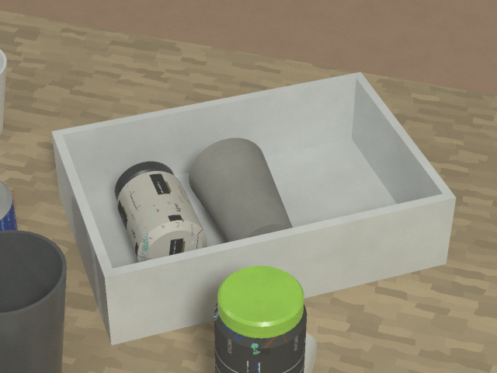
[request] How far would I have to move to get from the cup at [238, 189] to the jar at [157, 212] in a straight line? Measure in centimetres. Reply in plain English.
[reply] The distance is about 7.2 centimeters.
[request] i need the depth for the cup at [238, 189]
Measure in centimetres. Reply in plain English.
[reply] Roughly 99.4 centimeters.
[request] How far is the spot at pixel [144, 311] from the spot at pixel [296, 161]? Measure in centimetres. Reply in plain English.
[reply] About 26.6 centimeters.
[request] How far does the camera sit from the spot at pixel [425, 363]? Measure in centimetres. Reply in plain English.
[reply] It's about 93.1 centimeters away.
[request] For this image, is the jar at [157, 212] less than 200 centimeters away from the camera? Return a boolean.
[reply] true
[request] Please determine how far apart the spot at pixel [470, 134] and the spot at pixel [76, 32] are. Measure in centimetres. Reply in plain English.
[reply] They're about 45.8 centimeters apart.
